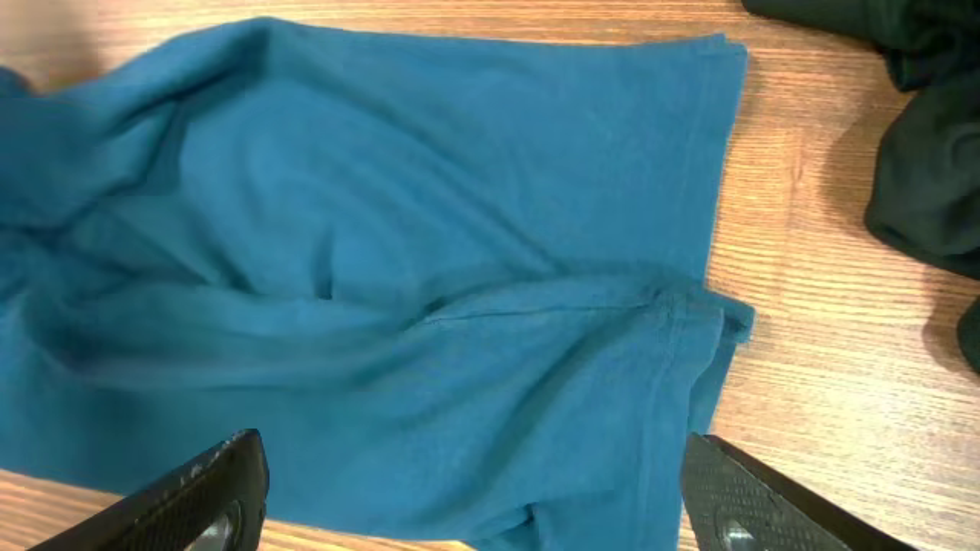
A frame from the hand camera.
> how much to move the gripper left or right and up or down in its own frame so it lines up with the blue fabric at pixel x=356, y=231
Aligning the claw with the blue fabric at pixel x=356, y=231 in the gripper's own frame takes 8.1 cm to the left and 3.2 cm down.
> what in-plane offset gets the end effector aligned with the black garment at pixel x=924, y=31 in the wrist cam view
Correction is 20.9 cm to the right and 7.9 cm up.
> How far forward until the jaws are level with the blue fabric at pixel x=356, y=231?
Roughly 21.7 cm.
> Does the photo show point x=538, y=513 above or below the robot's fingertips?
In the photo, point x=538, y=513 is below the robot's fingertips.
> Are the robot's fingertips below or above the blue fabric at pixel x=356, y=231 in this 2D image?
In the 2D image, the robot's fingertips are below the blue fabric at pixel x=356, y=231.
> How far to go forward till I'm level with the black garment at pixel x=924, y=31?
The black garment at pixel x=924, y=31: 19.3 cm.
